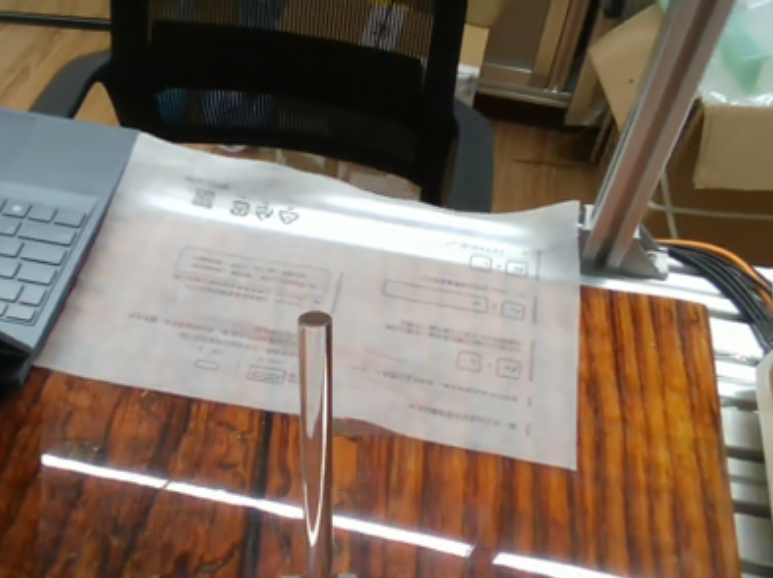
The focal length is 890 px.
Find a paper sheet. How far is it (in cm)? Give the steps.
Position in the image: (242, 244)
Edge pixels: (94, 245), (577, 337)
Size in the image = sqrt((577 - 94)**2 + (337 - 245)**2) = 492 px
Actual size ~ 34.4 cm
Distance from the camera = focal length * actual size / size in the image = 890 * 34.4 / 492 = 62.2 cm
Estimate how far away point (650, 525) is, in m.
0.515
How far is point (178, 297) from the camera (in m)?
0.608
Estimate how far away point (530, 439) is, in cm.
54.9
